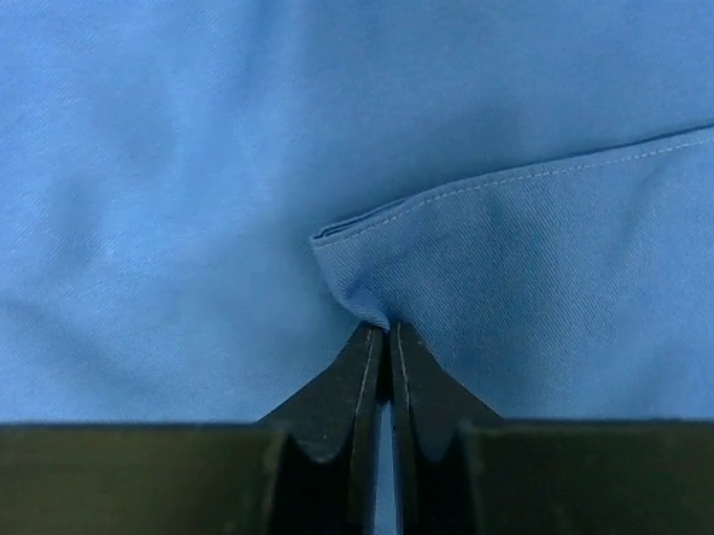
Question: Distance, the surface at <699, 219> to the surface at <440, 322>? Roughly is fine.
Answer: 0.07 metres.

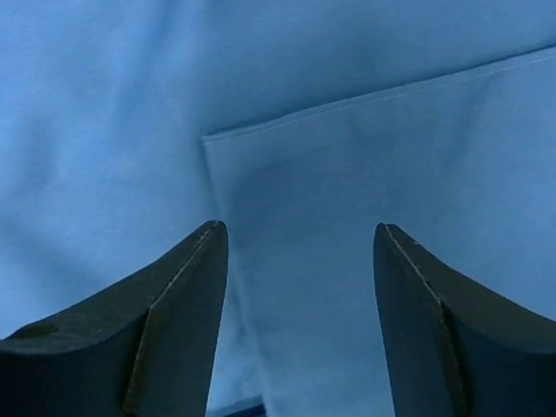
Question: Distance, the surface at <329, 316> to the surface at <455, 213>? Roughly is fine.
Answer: 0.06 metres.

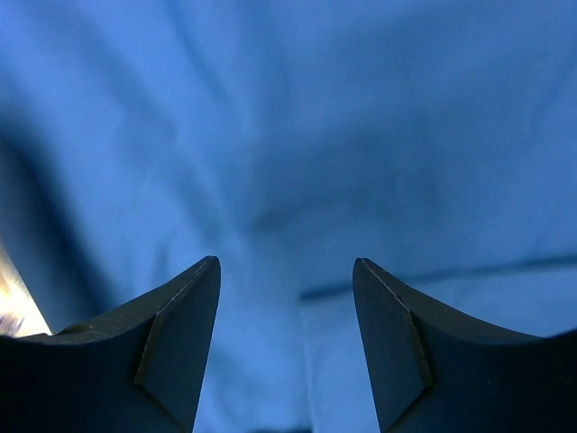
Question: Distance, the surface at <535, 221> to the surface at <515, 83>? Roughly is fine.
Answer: 0.07 metres.

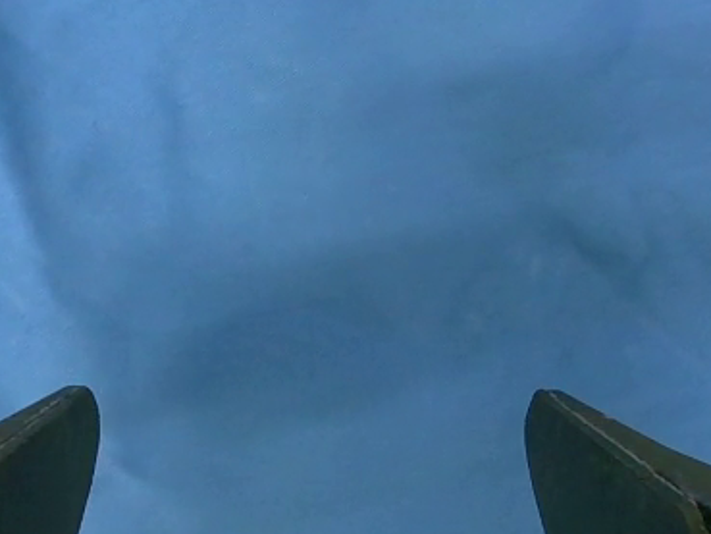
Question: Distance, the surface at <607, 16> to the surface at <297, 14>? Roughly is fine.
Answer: 0.08 metres.

